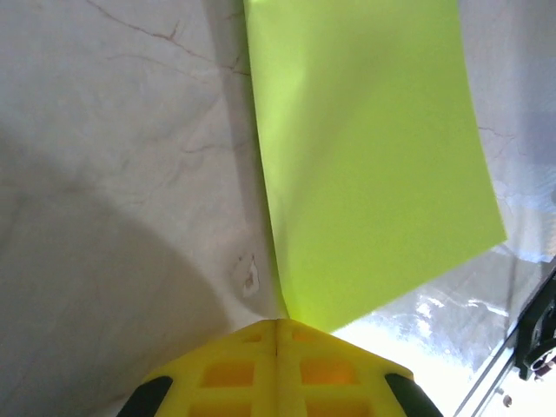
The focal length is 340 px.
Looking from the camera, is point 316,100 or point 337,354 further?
point 316,100

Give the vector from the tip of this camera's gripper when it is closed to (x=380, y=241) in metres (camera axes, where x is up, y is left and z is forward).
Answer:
(0.024, -0.038, 0.028)

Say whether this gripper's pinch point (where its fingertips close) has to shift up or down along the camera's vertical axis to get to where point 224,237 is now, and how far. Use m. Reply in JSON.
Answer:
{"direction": "up", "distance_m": 0.028}

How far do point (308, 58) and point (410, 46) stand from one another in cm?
4.8

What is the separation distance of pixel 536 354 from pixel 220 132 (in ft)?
1.165

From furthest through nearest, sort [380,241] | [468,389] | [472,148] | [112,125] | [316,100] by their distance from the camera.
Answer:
[468,389], [472,148], [380,241], [316,100], [112,125]

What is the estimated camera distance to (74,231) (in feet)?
0.204

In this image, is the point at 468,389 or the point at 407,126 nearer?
the point at 407,126

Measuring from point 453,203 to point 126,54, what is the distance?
13.2 cm

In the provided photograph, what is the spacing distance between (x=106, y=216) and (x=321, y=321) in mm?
75

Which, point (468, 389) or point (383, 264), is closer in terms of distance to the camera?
point (383, 264)

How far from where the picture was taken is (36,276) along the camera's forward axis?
2.36 inches

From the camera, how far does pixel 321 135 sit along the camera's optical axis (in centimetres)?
9.9

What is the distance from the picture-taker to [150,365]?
7.8 cm

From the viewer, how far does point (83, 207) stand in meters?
0.063

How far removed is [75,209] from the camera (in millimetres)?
62

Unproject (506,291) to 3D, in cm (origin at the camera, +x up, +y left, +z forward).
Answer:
(-6.0, -17.1, 24.7)

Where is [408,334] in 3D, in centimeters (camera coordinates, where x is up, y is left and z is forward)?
(-5.8, -6.3, 15.8)

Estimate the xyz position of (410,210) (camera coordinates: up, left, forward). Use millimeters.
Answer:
(0, -52, 129)

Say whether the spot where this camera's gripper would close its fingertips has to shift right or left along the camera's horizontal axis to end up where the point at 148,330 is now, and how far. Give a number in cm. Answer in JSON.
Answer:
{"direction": "left", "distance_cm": 2.9}

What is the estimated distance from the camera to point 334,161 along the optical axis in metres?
0.104

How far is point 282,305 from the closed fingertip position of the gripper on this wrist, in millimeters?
12

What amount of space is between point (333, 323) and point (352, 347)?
1.63 inches

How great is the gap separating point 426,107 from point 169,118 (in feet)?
0.327

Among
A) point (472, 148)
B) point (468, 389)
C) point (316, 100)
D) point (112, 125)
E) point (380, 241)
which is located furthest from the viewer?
point (468, 389)

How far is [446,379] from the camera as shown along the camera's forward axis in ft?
0.666

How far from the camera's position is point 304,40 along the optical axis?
0.089 metres
